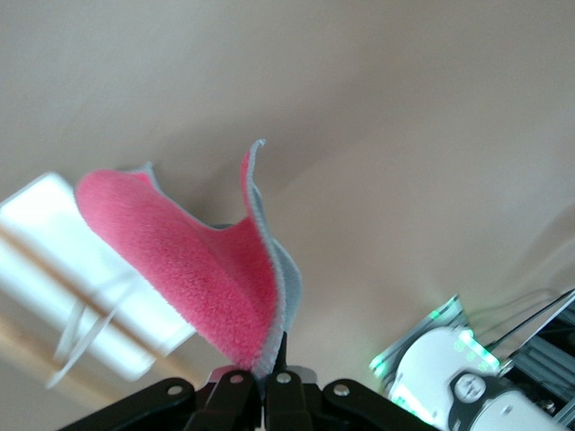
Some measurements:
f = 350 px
What's the depth to the towel at 193,269? 17.2 centimetres.
What depth would a depth sensor at the camera report for the surface at 503,104? 52.9 centimetres.
From the camera, how far is the surface at 213,283? 16.6 centimetres.
